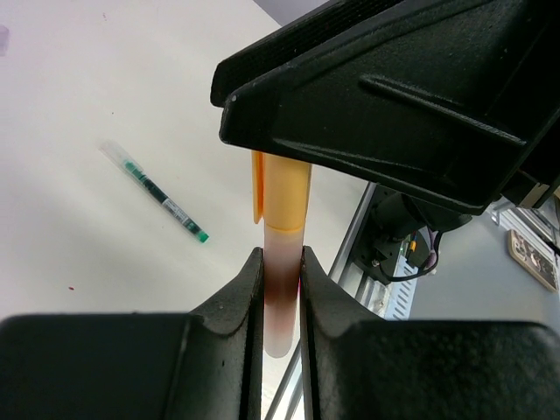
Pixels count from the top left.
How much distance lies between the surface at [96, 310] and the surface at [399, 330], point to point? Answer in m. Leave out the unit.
0.309
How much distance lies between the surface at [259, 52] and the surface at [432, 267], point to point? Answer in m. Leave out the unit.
0.503
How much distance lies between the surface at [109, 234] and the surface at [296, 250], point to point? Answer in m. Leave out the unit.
0.256
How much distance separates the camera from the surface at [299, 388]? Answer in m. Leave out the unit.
0.342
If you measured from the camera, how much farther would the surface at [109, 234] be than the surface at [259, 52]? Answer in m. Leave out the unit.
0.216
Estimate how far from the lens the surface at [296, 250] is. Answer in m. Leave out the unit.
0.119
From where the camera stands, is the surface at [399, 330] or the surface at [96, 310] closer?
surface at [399, 330]
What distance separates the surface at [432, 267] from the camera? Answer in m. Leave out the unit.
0.524
